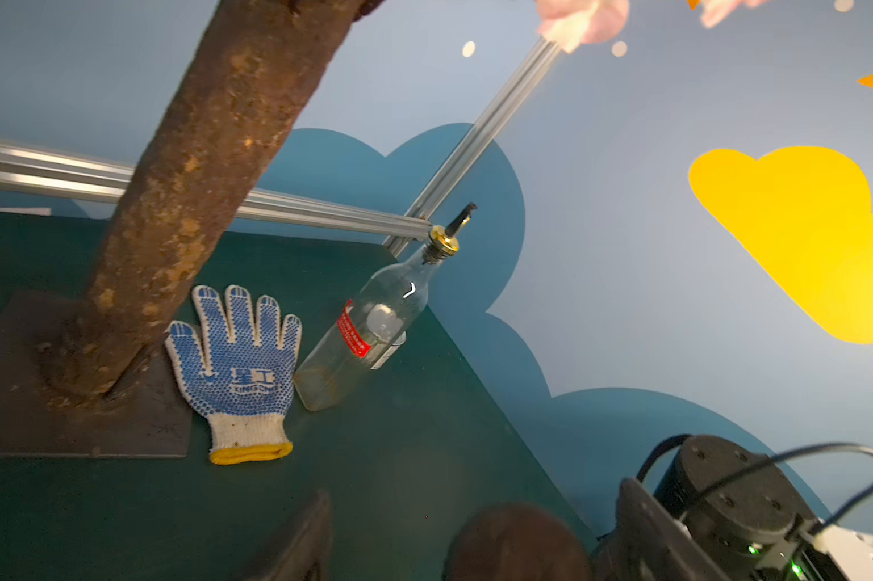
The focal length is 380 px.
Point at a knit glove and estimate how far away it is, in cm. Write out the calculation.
Position in the image: (234, 366)
Edges: (223, 464), (237, 285)
Size in pixels = √((237 − 223)² + (464 − 285)²) = 180 px
Physical size ≈ 19.9 cm
Depth = focal length × physical size ÷ size in pixels = 380 × 19.9 ÷ 180 = 42.0 cm
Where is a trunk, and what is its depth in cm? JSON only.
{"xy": [264, 51], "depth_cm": 18.7}
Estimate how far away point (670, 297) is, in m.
0.637
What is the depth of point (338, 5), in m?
0.185
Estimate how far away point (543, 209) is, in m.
0.735
